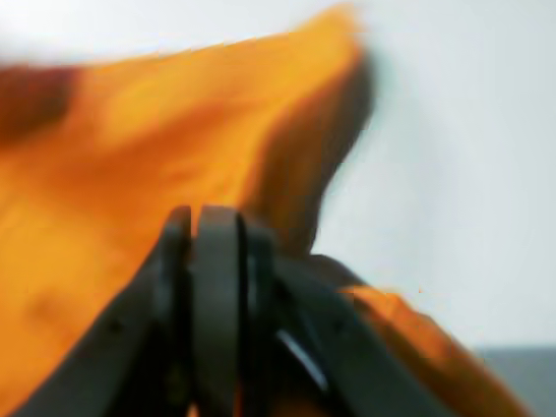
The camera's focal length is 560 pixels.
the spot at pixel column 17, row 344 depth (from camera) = 15.9 cm
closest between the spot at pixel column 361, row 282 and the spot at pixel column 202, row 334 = The spot at pixel column 202, row 334
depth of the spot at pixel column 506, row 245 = 15.4 cm
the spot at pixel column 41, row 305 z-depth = 15.9 cm
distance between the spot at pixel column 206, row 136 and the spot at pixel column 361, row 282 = 6.0 cm
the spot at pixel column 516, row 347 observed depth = 14.9 cm
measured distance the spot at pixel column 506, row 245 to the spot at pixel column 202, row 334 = 9.9 cm
